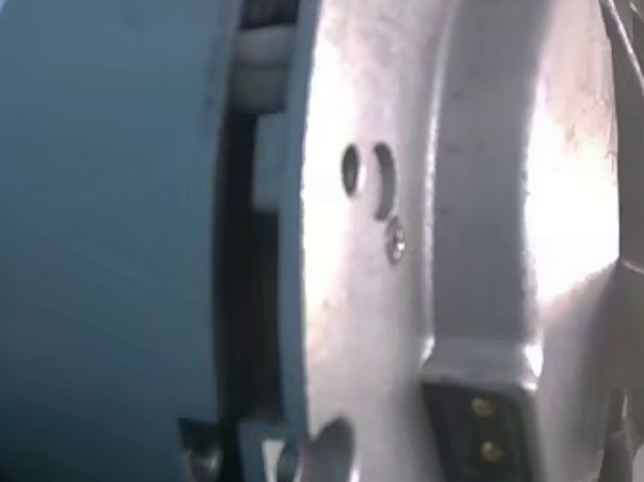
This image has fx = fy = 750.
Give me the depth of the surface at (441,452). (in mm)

roughly 71mm

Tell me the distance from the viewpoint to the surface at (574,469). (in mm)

roughly 82mm

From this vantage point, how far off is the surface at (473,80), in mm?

roughly 69mm

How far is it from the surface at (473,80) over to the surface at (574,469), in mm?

roughly 44mm

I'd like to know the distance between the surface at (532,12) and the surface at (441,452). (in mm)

roughly 43mm

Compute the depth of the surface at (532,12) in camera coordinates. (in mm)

roughly 71mm

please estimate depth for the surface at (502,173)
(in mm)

roughly 66mm

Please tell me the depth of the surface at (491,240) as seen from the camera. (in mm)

roughly 66mm

